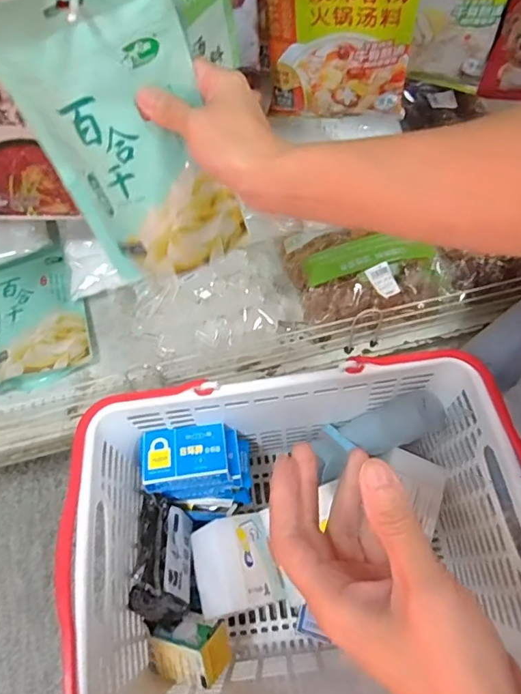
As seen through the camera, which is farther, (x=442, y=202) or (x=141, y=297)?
(x=141, y=297)

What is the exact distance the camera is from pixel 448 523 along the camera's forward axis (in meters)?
0.639

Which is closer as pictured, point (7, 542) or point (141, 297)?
point (141, 297)

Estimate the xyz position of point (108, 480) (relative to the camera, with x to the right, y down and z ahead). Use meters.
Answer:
(-0.165, 0.143, 0.549)

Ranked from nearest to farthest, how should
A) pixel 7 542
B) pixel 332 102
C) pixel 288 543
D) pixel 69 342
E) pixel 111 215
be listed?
pixel 288 543, pixel 111 215, pixel 332 102, pixel 69 342, pixel 7 542

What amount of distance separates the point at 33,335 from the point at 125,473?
0.200m

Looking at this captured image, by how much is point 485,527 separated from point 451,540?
0.312 feet

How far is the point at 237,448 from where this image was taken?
62.0 cm

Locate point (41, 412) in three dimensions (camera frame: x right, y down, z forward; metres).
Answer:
(-0.258, 0.076, 0.590)

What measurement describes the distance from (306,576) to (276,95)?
1.592 feet

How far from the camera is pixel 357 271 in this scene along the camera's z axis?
58.5 centimetres

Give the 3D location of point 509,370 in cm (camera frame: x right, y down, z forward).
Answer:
(24.5, 2.2, 49.9)

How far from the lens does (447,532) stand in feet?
2.116

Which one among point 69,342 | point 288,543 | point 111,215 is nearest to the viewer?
point 288,543

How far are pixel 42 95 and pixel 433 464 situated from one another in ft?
1.827

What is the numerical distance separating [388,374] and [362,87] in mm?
306

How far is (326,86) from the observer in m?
0.515

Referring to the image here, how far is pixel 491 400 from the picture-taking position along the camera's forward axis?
0.521 metres

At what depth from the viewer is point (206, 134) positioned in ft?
1.083

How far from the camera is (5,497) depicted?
2.392 feet

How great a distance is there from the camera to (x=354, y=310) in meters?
0.590

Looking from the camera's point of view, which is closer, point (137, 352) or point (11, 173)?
point (11, 173)

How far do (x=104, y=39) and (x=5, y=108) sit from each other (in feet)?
0.423
